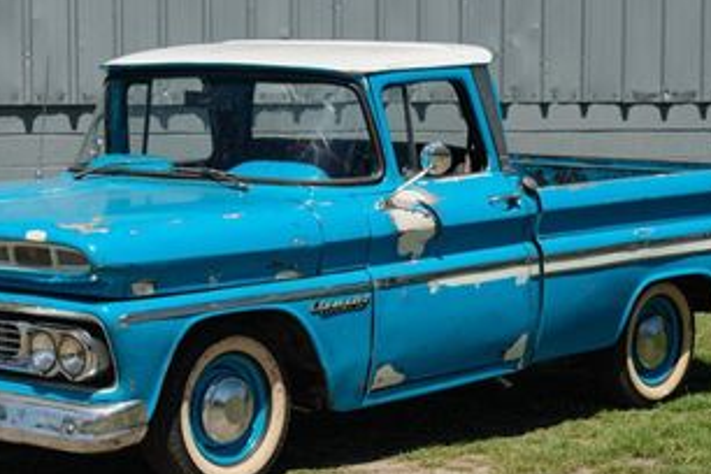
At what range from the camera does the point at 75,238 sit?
7704 millimetres

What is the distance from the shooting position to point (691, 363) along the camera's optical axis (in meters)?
10.9

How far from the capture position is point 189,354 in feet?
26.5

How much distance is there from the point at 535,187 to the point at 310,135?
3.73ft

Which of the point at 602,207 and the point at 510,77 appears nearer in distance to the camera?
the point at 602,207

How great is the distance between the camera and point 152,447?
26.4 feet

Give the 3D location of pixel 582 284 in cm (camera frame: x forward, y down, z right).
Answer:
(965, 21, 100)

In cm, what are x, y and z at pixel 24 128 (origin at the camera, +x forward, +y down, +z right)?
(1374, -68, -210)

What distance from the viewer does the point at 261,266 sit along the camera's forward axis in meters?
8.22

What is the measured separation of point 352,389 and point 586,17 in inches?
257

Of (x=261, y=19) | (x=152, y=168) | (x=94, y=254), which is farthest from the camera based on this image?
(x=261, y=19)

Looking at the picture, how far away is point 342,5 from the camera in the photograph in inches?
562

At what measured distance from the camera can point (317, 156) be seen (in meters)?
8.82

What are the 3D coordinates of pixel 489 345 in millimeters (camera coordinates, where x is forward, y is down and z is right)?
(9225, 456, 564)

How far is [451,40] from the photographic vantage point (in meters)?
14.3

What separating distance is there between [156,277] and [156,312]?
13 centimetres

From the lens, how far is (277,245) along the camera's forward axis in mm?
8253

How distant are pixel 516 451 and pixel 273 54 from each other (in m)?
1.96

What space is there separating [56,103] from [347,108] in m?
5.24

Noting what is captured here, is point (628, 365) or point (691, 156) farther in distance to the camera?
point (691, 156)

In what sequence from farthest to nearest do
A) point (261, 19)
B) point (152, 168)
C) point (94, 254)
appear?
point (261, 19)
point (152, 168)
point (94, 254)

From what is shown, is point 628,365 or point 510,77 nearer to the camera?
point 628,365

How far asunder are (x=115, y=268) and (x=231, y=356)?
0.78 meters
